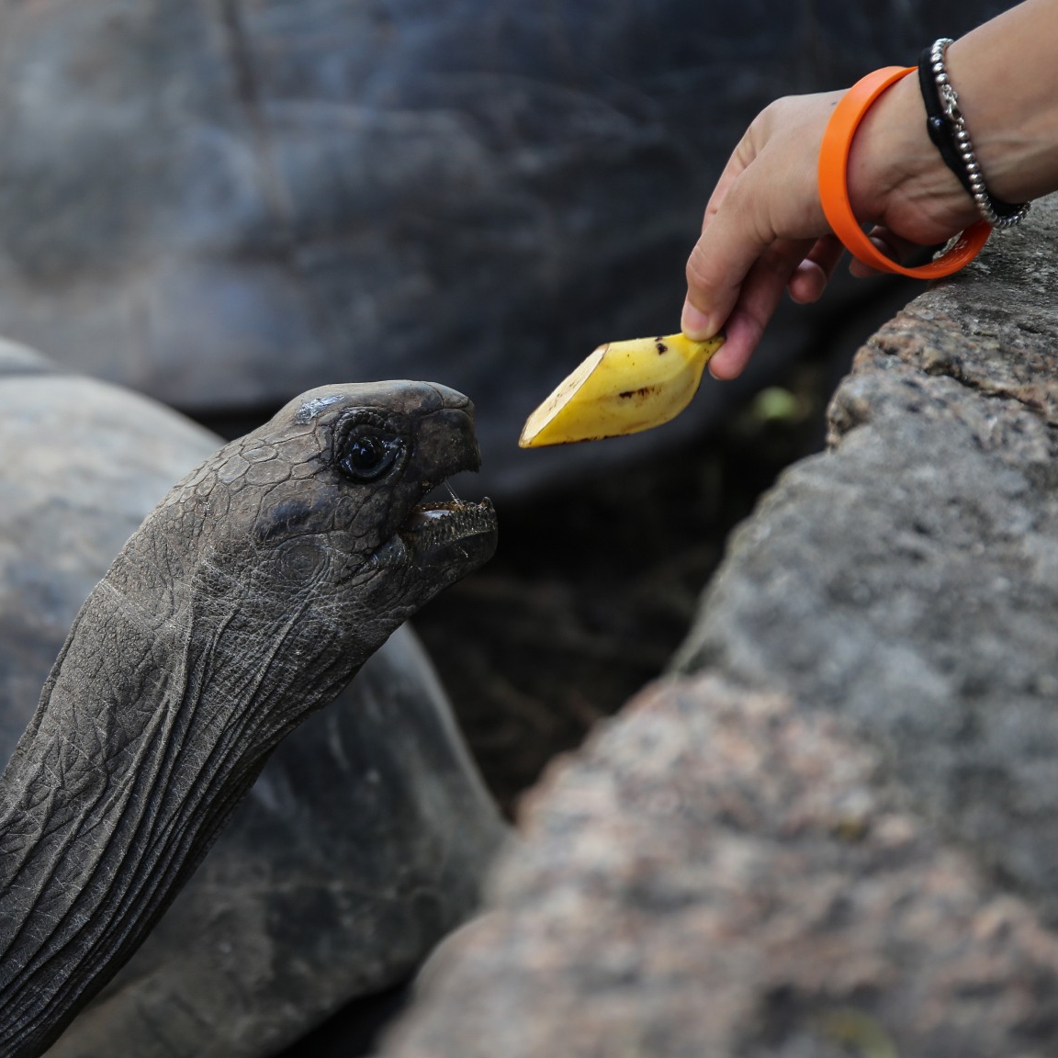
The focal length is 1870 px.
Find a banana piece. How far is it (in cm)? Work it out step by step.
Position in the image: (622, 390)
Edges: (522, 435), (723, 343)
Size in the image = √((723 - 522)² + (435 - 343)²) = 221 px
Actual size ≈ 8.4 cm
Depth = focal length × actual size / size in the image = 1870 × 8.4 / 221 = 71.1 cm
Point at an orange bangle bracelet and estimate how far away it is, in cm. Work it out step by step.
Position in the image: (845, 208)
Edges: (836, 104), (922, 277)
Size in the image = √((922 - 836)² + (277 - 104)²) = 193 px
Actual size ≈ 6.7 cm
Depth = focal length × actual size / size in the image = 1870 × 6.7 / 193 = 64.9 cm
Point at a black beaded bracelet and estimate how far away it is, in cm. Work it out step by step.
Position in the image: (960, 140)
Edges: (927, 53), (999, 227)
Size in the image = √((999 - 927)² + (227 - 53)²) = 188 px
Actual size ≈ 6.3 cm
Depth = focal length × actual size / size in the image = 1870 × 6.3 / 188 = 62.7 cm
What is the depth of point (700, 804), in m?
0.464
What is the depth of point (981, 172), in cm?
63.4
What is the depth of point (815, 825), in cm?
46.0
